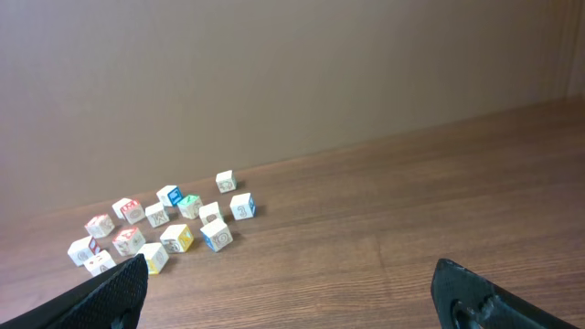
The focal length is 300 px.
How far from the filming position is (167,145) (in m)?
0.627

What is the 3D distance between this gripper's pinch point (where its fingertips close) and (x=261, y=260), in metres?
0.294

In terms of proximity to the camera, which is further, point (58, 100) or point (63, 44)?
point (58, 100)

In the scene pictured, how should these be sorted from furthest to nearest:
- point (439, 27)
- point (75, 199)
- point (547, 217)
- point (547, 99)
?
point (75, 199)
point (547, 99)
point (439, 27)
point (547, 217)

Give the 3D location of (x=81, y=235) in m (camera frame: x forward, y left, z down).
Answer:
(0.555, 0.393, 0.135)

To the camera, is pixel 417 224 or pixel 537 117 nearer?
pixel 417 224

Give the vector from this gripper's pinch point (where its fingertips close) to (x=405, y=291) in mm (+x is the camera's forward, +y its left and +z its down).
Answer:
(188, -111, 88)

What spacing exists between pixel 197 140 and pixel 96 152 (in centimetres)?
22.5

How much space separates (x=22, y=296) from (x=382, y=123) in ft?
2.187

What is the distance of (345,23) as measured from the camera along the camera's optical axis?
523 mm

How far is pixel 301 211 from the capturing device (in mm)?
448

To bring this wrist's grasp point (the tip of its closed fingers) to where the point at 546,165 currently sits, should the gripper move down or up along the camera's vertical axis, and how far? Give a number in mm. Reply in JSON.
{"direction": "up", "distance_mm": 32}

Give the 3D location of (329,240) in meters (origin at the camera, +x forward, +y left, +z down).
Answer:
(0.374, -0.050, 0.097)

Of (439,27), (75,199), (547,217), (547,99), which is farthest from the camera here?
(75,199)

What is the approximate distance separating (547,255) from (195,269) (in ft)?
1.276

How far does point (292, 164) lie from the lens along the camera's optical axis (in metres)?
0.599

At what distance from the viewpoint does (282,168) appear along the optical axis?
1.960 feet

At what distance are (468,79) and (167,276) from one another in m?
0.618

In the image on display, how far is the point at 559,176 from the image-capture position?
37.0 cm

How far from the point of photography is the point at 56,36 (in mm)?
532

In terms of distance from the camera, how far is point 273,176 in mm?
572

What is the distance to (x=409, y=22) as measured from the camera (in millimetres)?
523

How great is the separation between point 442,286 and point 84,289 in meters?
0.097

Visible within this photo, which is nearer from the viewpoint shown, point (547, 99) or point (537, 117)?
point (537, 117)

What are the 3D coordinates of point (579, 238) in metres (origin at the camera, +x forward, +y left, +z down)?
(0.286, -0.282, 0.073)

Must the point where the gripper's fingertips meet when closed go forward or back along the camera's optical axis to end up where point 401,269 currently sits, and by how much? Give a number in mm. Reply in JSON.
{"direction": "forward", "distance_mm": 213}

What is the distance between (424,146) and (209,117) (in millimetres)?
415
